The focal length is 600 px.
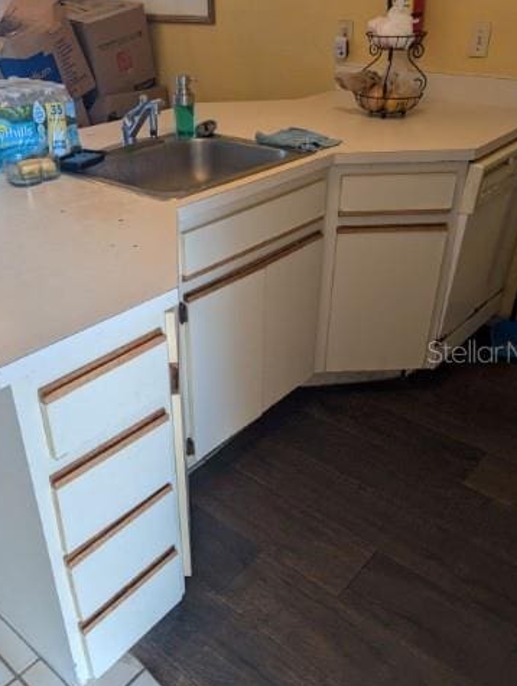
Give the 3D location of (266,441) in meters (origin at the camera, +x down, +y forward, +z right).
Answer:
(0.32, 1.92, 0.02)

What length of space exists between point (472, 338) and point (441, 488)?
90 centimetres

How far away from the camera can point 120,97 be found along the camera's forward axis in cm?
274

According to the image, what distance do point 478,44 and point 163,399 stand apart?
1811mm

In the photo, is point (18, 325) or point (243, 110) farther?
point (243, 110)

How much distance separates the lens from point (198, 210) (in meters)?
1.34

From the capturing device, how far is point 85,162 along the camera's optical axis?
1477mm

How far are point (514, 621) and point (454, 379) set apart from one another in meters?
1.01

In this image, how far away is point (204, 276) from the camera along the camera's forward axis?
1446 millimetres

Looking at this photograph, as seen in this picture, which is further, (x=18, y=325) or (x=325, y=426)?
(x=325, y=426)

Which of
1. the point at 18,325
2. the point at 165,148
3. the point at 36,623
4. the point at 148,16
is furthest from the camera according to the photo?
the point at 148,16

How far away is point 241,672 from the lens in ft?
4.17

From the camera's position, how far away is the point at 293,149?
5.49 ft

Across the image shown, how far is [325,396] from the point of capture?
2.14 m

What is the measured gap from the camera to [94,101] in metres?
2.75

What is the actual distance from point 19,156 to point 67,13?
1623 mm

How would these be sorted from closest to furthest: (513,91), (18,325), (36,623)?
(18,325) → (36,623) → (513,91)

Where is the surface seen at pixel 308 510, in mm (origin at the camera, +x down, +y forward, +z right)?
(467, 1676, 138)

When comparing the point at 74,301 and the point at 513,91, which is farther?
the point at 513,91

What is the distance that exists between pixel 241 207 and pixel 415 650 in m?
1.09

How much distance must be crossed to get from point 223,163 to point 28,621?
52.2 inches

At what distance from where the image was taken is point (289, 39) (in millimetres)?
2541

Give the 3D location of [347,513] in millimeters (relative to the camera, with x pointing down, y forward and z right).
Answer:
(473, 1670, 245)
